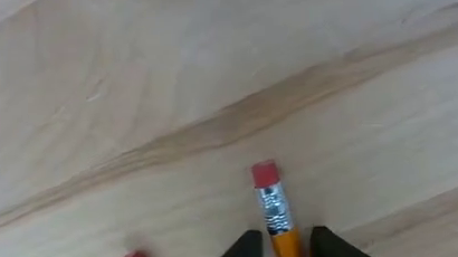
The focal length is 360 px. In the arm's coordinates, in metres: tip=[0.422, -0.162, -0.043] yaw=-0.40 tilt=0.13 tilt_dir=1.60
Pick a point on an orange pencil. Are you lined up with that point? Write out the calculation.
Orange pencil: pixel (265, 173)
Where the gripper would land: (283, 240)
Gap right in the image ~ -0.005 m
Gap up in the image ~ 0.022 m
Image right, in the arm's axes = (cos(yaw), sin(yaw)) = (cos(-0.40), sin(-0.40)) = (0.921, -0.389)
Image up, in the arm's axes = (-sin(yaw), cos(yaw)) = (0.389, 0.921)
Move = gap right * image right + gap up * image up = -0.005 * (0.921, -0.389) + 0.022 * (0.389, 0.921) = (0.004, 0.022) m
Goal = tip + move = (0.422, -0.162) + (0.004, 0.022) = (0.426, -0.140) m
Distance to move = sqrt(0.004**2 + 0.022**2) = 0.022 m
Lined up (within 0.02 m)? 0.022 >= 0.02, so no
